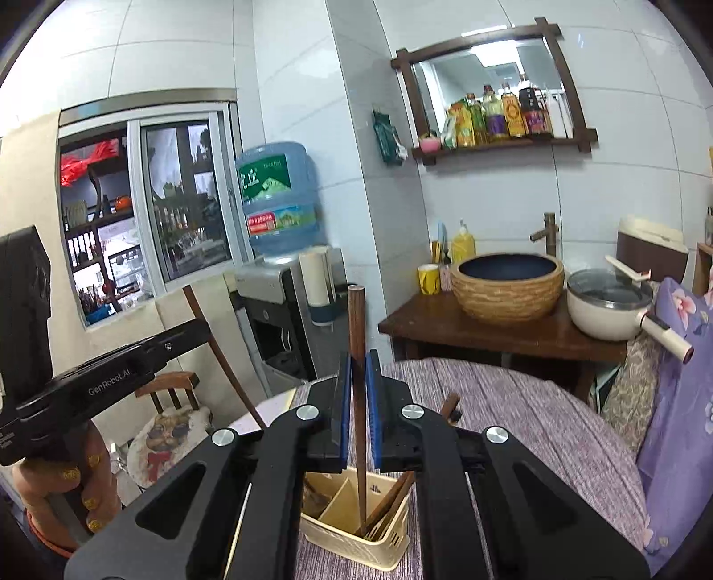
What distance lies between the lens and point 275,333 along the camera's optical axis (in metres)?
1.08

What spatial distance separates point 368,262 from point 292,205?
1.049 feet

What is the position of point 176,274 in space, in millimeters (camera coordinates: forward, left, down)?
(883, 685, -55)

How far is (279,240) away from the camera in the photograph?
882mm

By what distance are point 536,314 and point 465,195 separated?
1.930 ft

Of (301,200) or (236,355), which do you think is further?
(236,355)

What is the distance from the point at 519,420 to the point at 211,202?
1235 mm

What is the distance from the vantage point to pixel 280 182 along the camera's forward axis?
80.6 centimetres

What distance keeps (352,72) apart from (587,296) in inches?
39.61

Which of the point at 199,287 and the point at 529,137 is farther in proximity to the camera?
the point at 199,287

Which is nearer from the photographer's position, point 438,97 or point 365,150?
point 365,150

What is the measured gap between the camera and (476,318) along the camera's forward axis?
30.26 inches

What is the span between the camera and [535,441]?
1.073 feet

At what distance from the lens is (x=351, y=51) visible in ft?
2.42

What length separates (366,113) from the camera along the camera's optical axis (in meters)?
0.82

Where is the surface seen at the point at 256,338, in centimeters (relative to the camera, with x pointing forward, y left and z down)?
(105.8, 41.1, 20.3)

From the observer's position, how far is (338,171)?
88.0 cm

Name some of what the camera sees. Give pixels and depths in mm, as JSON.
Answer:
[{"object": "wall shelf", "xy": [506, 143], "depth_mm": 755}, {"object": "woven basin", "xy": [508, 286], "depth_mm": 631}]
